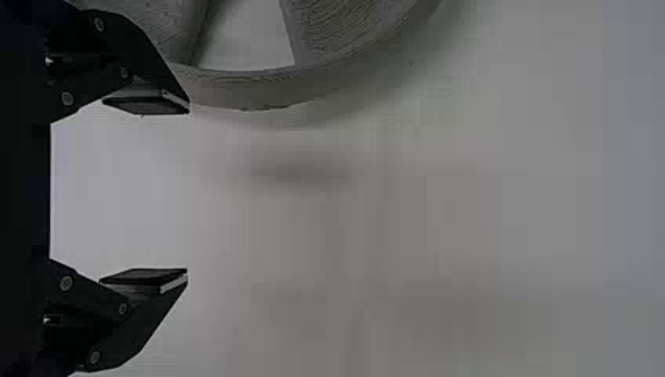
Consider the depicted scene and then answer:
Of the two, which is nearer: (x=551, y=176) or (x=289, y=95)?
(x=289, y=95)

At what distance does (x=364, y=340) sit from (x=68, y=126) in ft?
0.836

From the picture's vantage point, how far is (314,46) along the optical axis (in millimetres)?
221

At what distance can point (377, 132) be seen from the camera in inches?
9.40

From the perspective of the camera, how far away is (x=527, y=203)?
0.237m

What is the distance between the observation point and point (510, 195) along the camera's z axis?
23.7 centimetres

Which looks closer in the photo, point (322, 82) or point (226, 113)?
point (322, 82)

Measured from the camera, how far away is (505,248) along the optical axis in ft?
0.769

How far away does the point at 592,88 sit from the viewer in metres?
0.242

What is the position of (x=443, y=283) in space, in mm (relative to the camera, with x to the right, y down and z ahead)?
(75, 63, 233)

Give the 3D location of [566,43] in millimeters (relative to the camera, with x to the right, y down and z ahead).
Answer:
(170, -108, 244)

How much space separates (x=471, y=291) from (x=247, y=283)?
15.4cm

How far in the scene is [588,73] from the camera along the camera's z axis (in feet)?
0.797

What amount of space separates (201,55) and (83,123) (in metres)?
0.096

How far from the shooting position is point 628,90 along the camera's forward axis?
0.796ft

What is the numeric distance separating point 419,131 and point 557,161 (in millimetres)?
101

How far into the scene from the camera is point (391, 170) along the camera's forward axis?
237 millimetres

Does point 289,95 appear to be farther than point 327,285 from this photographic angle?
No

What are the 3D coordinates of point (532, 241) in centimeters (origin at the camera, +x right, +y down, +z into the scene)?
(13.9, 3.5, 23.5)

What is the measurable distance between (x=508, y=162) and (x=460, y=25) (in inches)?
4.15

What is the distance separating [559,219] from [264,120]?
0.718ft
